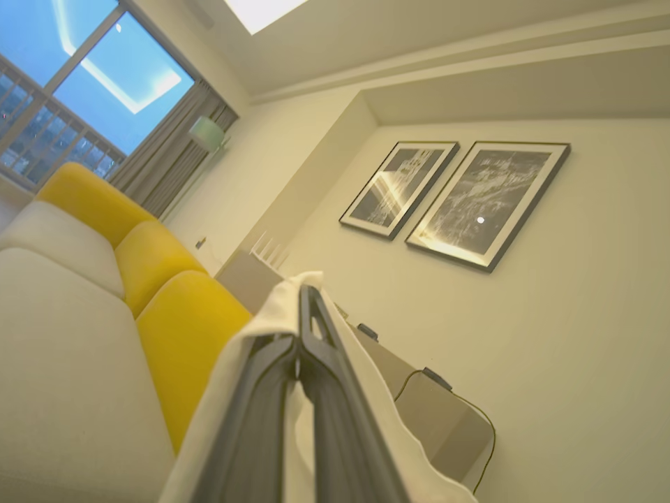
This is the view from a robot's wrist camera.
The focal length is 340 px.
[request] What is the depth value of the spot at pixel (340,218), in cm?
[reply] Roughly 205.5 cm from the viewpoint.
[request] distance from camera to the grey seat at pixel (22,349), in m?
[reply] I'd say 0.671 m.
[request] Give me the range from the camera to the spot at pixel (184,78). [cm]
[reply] Depth: 355.7 cm.
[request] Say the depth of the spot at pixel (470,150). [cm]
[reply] That's 179.1 cm.
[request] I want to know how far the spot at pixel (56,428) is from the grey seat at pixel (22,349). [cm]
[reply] 24.1 cm or so.
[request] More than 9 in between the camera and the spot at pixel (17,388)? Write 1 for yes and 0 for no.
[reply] 1
